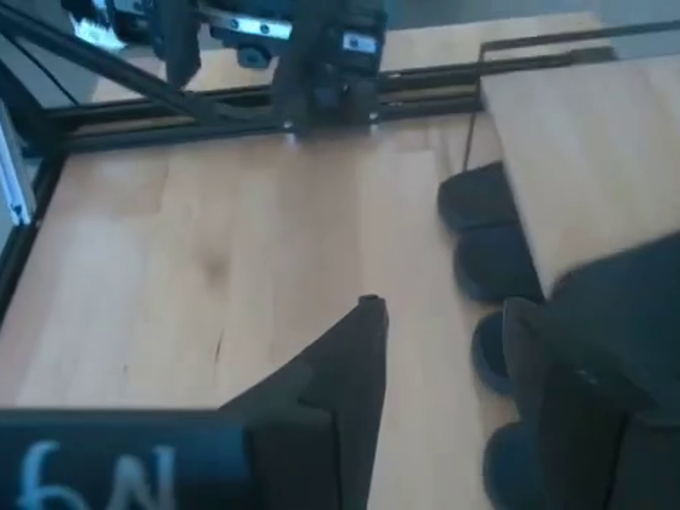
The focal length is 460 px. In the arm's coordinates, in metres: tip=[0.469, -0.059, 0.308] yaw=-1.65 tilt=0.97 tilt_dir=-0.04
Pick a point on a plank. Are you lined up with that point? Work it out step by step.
Plank: at (632, 149)
Going straight down, the gripper lands at: (432, 502)
Offset right in the picture ≈ 0.161 m
Offset up in the picture ≈ 0.221 m
Picture right, in the arm's axes = (cos(yaw), sin(yaw)) = (cos(-1.65), sin(-1.65)) = (-0.079, -0.997)
Picture up, in the arm's axes = (-sin(yaw), cos(yaw)) = (0.997, -0.079)
Move = offset right × picture right + offset up × picture up = 0.161 × (-0.079, -0.997) + 0.221 × (0.997, -0.079) = (0.208, -0.178) m
Goal = tip + move = (0.469, -0.059) + (0.208, -0.178) = (0.677, -0.237) m
Length of the move = √(0.208² + (-0.178)²) = 0.274 m
Lined up (within 0.02 m)? 0.274 ≥ 0.02, so no
